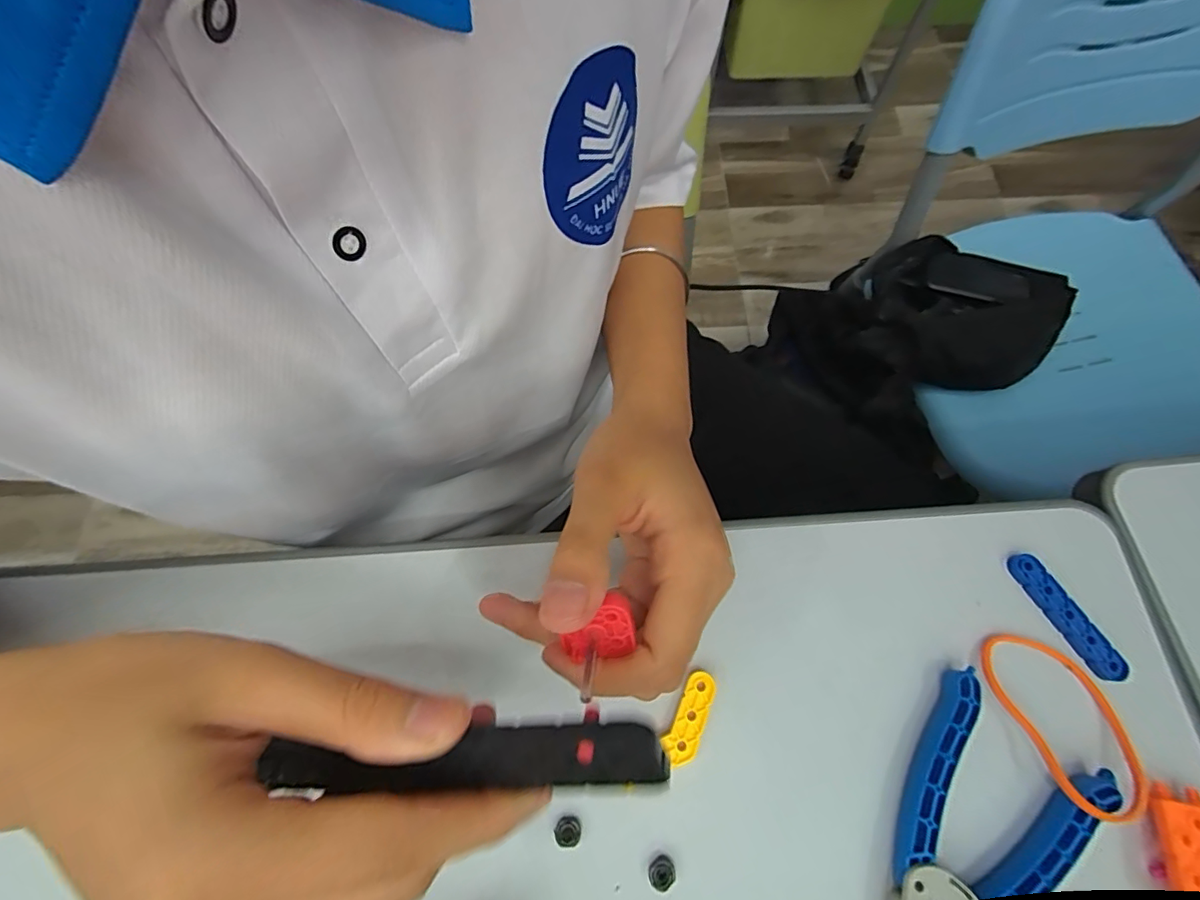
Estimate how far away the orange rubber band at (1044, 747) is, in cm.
22.5
